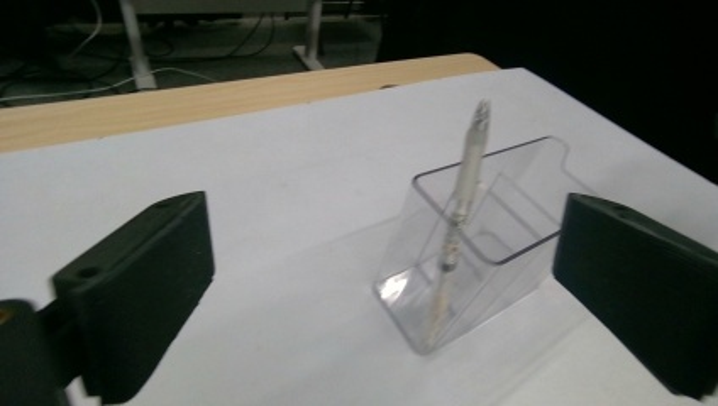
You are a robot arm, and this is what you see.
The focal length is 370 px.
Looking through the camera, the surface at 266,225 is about 28.0 centimetres away.
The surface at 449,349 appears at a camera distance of 23.8 centimetres.
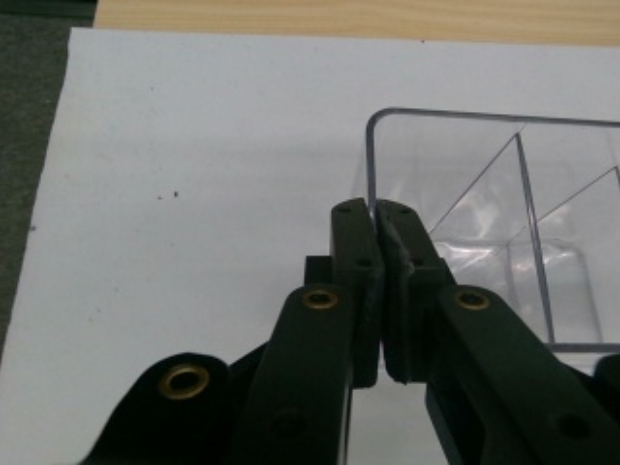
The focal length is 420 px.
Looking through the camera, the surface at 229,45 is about 24.5 centimetres away.
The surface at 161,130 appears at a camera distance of 22.4 centimetres.
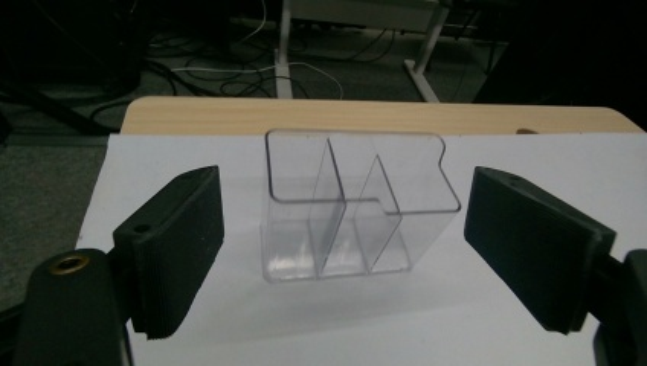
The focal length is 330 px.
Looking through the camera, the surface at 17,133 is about 108.8 centimetres away.
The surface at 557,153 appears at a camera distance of 43.7 centimetres.
